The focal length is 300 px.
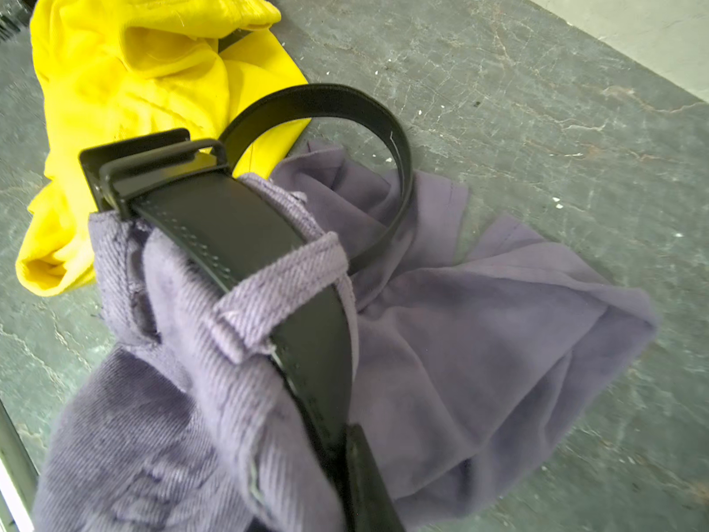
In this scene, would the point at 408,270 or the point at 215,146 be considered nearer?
the point at 215,146

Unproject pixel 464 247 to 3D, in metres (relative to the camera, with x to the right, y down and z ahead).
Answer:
(0.102, -0.017, 0.293)

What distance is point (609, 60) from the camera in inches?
14.68

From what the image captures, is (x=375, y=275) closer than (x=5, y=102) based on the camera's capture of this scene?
Yes

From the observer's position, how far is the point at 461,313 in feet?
0.831

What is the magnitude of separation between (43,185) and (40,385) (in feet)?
0.654

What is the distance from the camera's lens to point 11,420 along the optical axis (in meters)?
0.226

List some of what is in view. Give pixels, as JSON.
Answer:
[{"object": "black belt", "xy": [240, 230]}]

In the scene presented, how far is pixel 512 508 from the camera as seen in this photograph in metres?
0.234

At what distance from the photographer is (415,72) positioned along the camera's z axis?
0.357m

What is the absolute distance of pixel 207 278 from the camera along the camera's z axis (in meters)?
0.072

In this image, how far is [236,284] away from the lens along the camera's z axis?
69 millimetres

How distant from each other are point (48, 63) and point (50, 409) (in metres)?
0.305

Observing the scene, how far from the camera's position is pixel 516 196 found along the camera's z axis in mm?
313

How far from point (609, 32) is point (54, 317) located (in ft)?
2.188

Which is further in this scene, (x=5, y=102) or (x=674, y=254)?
(x=5, y=102)

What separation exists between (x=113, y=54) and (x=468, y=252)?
14.90 inches

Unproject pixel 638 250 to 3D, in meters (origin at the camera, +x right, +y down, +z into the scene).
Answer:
(0.261, -0.014, 0.302)
